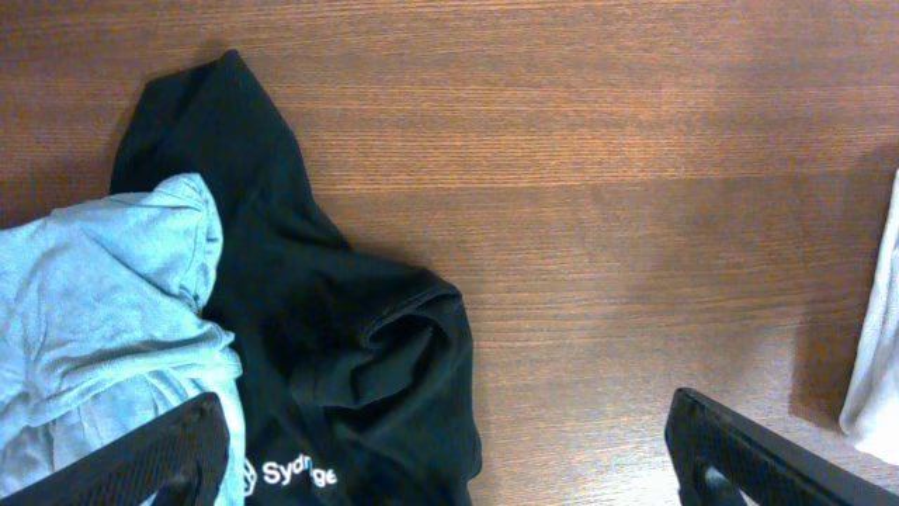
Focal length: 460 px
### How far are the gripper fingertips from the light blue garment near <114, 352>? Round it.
22cm in a straight line.

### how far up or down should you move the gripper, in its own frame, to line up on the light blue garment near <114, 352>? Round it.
You'd move 8cm down.

